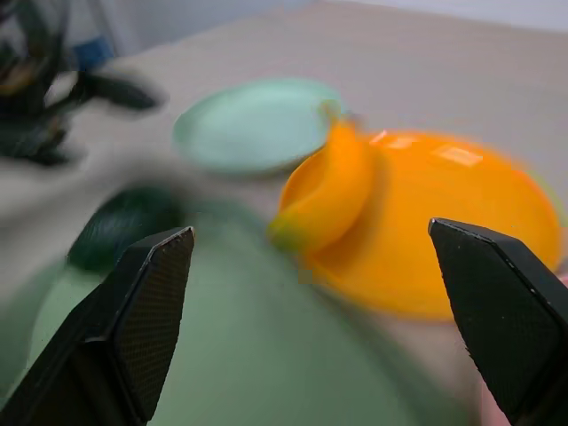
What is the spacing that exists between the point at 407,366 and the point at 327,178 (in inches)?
5.09

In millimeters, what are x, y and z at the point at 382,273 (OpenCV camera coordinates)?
(68, 40, 231)

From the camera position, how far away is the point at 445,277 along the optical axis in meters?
0.094

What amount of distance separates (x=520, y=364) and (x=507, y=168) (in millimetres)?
261

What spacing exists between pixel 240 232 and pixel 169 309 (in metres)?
0.192

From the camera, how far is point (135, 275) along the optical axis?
2.66 inches

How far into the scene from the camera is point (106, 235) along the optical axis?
0.766 feet

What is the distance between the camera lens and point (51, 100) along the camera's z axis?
237mm

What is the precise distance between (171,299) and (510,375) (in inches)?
2.87

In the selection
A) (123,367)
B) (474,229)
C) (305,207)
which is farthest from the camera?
(305,207)

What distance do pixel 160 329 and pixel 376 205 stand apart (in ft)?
0.761

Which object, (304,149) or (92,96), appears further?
(304,149)

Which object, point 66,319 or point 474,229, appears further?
point 474,229

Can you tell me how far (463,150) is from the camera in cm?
30.3

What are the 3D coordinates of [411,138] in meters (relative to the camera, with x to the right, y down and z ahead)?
(0.123, -0.069, 0.327)

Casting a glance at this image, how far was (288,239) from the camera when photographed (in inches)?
8.34

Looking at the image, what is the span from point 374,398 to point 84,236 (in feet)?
0.675

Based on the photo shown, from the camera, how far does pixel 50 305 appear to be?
0.240 m

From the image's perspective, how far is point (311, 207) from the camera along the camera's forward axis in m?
0.221

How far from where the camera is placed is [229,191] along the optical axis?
0.313m

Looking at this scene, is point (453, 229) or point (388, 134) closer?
point (453, 229)

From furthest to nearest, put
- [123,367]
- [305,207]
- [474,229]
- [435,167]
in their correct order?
[435,167] > [305,207] > [474,229] > [123,367]

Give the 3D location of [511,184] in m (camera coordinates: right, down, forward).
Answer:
(0.180, -0.022, 0.269)
